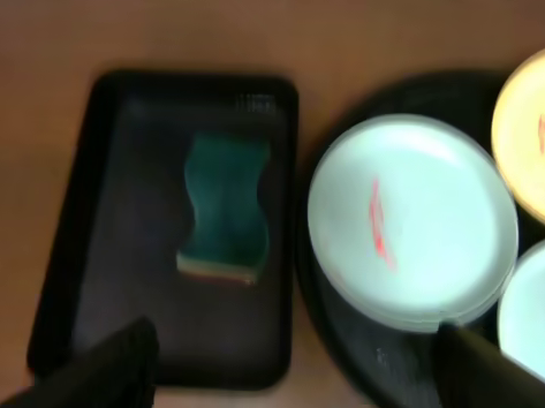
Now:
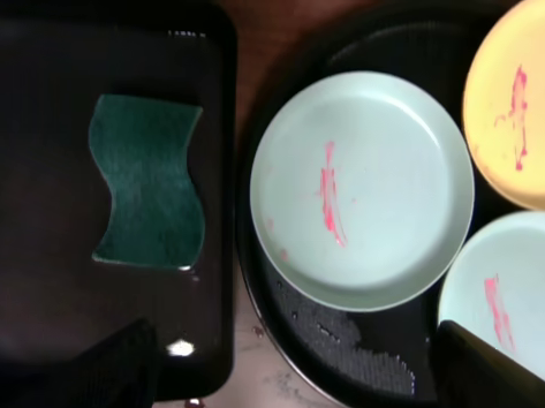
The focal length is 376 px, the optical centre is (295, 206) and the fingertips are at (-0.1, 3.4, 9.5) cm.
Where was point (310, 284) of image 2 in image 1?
[364, 301]
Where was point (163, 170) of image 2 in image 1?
[237, 192]
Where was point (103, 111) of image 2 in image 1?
[196, 150]
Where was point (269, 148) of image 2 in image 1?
[323, 181]
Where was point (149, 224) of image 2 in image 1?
[223, 234]
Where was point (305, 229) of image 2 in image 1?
[358, 254]
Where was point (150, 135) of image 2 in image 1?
[230, 166]
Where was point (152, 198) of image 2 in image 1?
[227, 214]
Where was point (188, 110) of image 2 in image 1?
[260, 147]
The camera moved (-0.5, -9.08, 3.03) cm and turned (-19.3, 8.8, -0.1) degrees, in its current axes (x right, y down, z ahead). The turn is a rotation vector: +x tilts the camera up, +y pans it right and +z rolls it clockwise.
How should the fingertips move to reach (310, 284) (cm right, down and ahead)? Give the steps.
In image 1: (364, 301)
Lens distortion: small
Without the rotation = (364, 301) rotated by (19.3, -8.8, 0.1) degrees = (304, 172)
Parallax in y = 172 − 284 = -112 px
Pixels from centre = 172 − 206 = -34 px
Depth = (focal length × move down − pixels from centre × move ahead) / parallax = (376 × (-9.08) − (-34) × 3.03) / (-112) = (-3414.08 − (-103.02)) / (-112) = -3311.06 / (-112) = 29.6 cm
Right of the camera = (x − centre x) × depth / focal length = (310 − 295) × 29.6 / 376 = 1.2 cm
Down from the camera = (y − centre y) × depth / focal length = (284 − 206) × 29.6 / 376 = 6.1 cm
Offset = (right, down, depth) − fingertips = (1.2, 6.1, 29.6) − (-0.1, 3.4, 9.5) = (1.3, 2.7, 20.1) cm
If I closed now, would that point be between the fingertips? no
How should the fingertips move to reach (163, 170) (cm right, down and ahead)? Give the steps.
In image 1: (237, 192)
Lens distortion: small
Without the rotation = (237, 192) rotated by (19.3, -8.8, 0.1) degrees = (169, 55)
Parallax in y = 55 − 170 = -115 px
Pixels from centre = 55 − 206 = -151 px
Depth = (focal length × move down − pixels from centre × move ahead) / parallax = (376 × (-9.08) − (-151) × 3.03) / (-115) = (-3414.08 − (-457.53)) / (-115) = -2956.55 / (-115) = 25.7 cm
Right of the camera = (x − centre x) × depth / focal length = (163 − 295) × 25.7 / 376 = -9.0 cm
Down from the camera = (y − centre y) × depth / focal length = (170 − 206) × 25.7 / 376 = -2.5 cm
Offset = (right, down, depth) − fingertips = (-9.0, -2.5, 25.7) − (-0.1, 3.4, 9.5) = (-8.9, -5.9, 16.2) cm
If I closed now, would that point be between the fingertips? no
